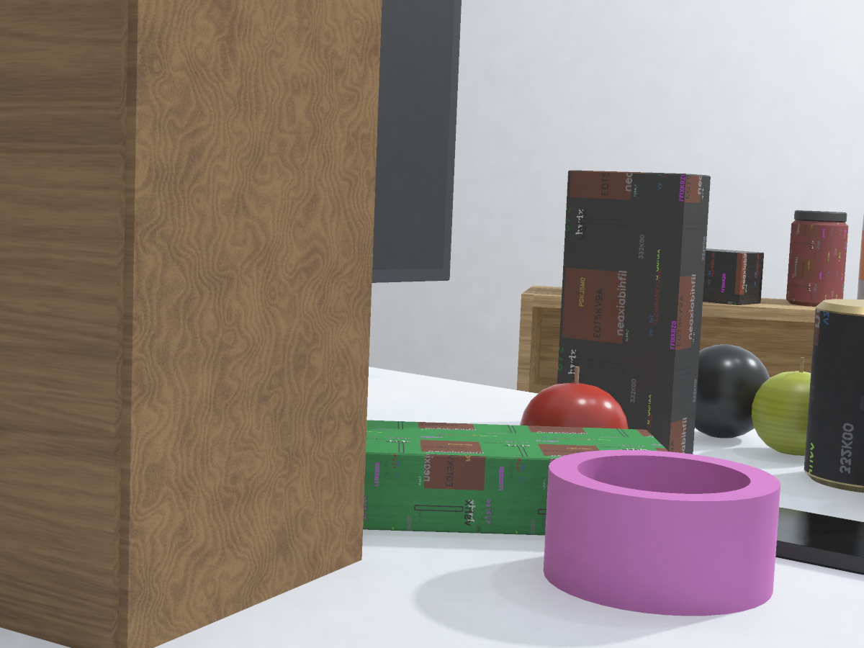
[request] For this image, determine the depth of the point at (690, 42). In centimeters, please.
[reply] 319.7
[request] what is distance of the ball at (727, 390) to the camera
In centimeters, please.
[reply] 89.2
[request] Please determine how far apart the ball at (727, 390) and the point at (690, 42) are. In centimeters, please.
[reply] 245.9
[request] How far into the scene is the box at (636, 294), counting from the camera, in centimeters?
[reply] 81.2
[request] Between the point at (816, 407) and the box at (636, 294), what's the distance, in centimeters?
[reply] 12.8
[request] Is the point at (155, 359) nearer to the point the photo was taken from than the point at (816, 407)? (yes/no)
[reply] yes
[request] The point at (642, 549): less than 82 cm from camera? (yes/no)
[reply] yes
